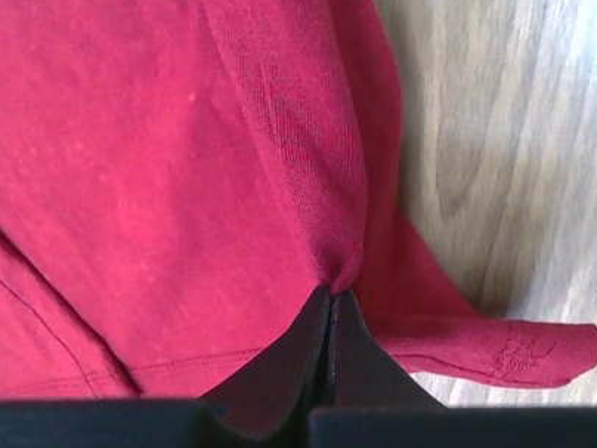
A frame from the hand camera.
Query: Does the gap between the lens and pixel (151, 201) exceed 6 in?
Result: Yes.
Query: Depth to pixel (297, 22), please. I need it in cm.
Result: 15.3 cm.
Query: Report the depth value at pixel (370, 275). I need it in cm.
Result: 18.4 cm.
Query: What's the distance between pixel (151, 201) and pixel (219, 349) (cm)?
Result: 7.6 cm.
